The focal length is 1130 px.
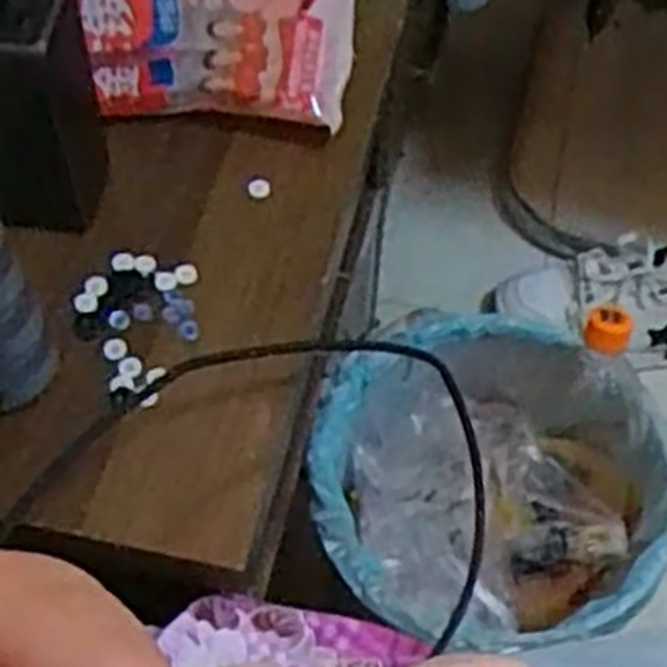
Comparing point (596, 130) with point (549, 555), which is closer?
point (549, 555)

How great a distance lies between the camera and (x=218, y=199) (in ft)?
2.069

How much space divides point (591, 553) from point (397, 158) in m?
0.644

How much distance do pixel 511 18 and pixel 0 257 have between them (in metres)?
0.893

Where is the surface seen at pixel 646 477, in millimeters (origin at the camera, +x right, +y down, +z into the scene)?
(226, 104, 811)

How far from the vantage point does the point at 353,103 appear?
2.086 ft

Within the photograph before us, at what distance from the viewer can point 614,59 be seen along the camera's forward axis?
4.626 feet

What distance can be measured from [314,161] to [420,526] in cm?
28.6

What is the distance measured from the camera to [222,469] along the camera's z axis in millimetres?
589

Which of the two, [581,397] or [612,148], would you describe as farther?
[612,148]

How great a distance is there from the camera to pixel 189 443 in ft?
1.892

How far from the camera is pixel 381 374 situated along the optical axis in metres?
0.808

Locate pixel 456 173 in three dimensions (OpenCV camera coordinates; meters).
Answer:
(0.145, -0.189, 1.338)

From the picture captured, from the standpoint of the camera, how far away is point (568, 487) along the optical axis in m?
0.780

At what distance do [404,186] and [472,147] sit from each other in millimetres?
113

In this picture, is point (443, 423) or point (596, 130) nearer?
point (443, 423)

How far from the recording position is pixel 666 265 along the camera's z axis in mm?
1076

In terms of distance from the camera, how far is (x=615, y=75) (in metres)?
1.427

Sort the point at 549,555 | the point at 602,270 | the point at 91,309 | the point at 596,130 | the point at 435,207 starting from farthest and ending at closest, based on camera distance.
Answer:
the point at 596,130 → the point at 435,207 → the point at 602,270 → the point at 549,555 → the point at 91,309

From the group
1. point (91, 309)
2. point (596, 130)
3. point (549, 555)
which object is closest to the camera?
point (91, 309)

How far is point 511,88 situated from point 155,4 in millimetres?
748

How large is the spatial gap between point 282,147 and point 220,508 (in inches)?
7.94

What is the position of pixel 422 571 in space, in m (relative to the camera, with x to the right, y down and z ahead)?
(0.062, 0.167, 0.792)
